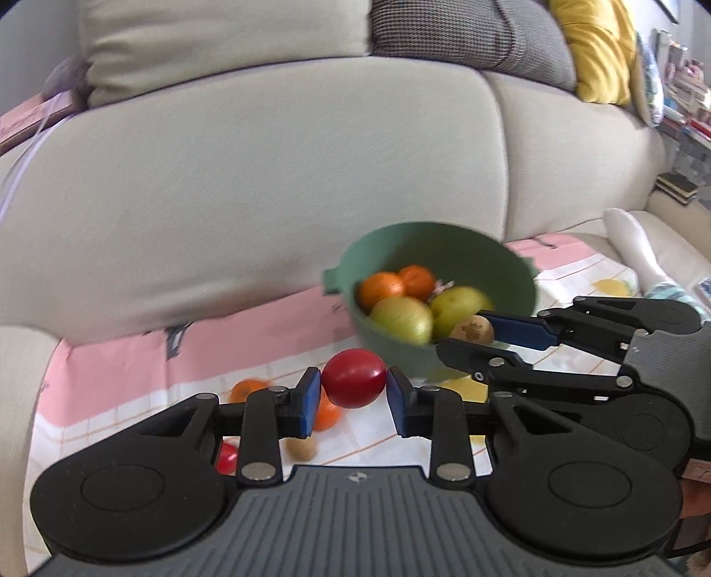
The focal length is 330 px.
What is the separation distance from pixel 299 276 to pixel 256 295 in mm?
62

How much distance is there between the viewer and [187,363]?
317 millimetres

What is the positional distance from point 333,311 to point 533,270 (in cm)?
22.7

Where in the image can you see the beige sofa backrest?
[266, 186]

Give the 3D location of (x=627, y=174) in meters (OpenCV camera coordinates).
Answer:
(0.747, -0.333, 0.646)

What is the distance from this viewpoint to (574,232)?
1.883ft

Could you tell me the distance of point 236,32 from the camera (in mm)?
300

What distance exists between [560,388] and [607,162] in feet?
2.641

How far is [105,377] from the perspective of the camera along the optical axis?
0.302 metres

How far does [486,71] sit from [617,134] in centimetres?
46.4

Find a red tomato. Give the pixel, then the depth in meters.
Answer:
(353, 377), 0.141 meters

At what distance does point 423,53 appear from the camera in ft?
1.394

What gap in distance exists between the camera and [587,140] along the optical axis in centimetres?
54.8

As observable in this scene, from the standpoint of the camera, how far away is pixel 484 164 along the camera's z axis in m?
0.473

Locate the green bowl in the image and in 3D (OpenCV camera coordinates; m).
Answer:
(512, 270), at (0.169, -0.027, 0.335)

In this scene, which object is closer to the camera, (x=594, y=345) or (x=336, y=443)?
(x=594, y=345)

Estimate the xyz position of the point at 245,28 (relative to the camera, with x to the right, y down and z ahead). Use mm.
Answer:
(-143, -339, 301)

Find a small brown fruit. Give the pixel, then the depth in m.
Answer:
(301, 449), 0.244 m

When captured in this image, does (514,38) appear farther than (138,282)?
Yes

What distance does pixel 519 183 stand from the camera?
0.514m

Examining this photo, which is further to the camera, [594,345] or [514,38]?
[514,38]
